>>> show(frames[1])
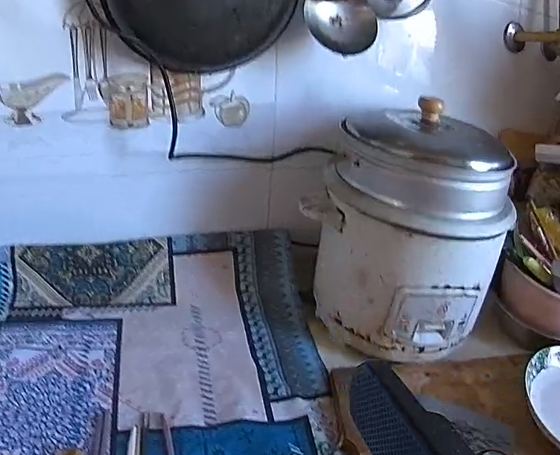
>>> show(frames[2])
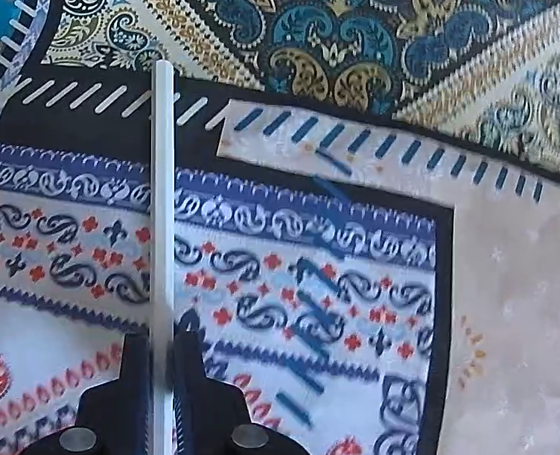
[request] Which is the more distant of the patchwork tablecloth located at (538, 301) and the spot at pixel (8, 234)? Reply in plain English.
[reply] The patchwork tablecloth located at (538, 301), I'd say.
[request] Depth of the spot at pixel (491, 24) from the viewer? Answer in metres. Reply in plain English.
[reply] It's 0.166 m away.
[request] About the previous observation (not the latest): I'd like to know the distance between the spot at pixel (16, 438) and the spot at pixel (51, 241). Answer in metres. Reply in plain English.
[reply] Somewhere around 0.319 m.
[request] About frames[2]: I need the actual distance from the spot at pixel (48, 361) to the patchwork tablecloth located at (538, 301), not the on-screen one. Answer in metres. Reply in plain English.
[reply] 0.167 m
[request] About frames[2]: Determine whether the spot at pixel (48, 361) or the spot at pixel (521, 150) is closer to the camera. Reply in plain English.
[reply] The spot at pixel (48, 361) is nearer.
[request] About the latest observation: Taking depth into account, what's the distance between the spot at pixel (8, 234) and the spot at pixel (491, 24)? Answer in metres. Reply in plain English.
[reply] 0.202 m or so.
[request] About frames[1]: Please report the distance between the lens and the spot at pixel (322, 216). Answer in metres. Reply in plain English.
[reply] I'd estimate 0.542 m.
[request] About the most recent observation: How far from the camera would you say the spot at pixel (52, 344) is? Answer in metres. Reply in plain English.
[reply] Roughly 0.118 m.
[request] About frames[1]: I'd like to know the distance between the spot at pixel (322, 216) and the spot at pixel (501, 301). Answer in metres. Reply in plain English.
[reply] Roughly 0.322 m in a straight line.
